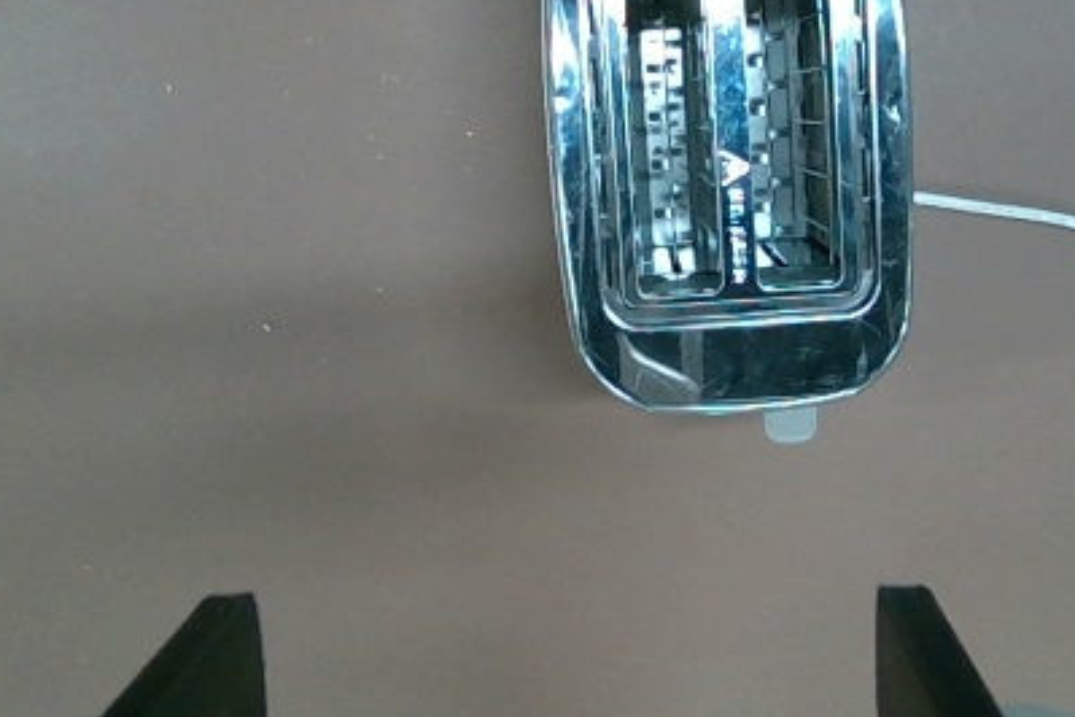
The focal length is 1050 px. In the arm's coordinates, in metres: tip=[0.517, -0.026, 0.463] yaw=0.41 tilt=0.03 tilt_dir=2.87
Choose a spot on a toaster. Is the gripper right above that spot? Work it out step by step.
Toaster: pixel (728, 157)
Where the gripper would land: (624, 300)
Error right in the picture ~ 0.045 m
Error up in the picture ~ 0.061 m
Picture right, in the arm's axes = (cos(yaw), sin(yaw)) = (cos(0.41), sin(0.41)) = (0.917, 0.399)
Picture up, in the arm's axes = (-sin(yaw), cos(yaw)) = (-0.399, 0.917)
Move = error right * picture right + error up * picture up = 0.045 * (0.917, 0.399) + 0.061 * (-0.399, 0.917) = (0.017, 0.074) m
Goal = tip + move = (0.517, -0.026) + (0.017, 0.074) = (0.534, 0.048) m
Length of the move = sqrt(0.017**2 + 0.074**2) = 0.076 m
Lined up (within 0.02 m)? 0.076 >= 0.02, so no
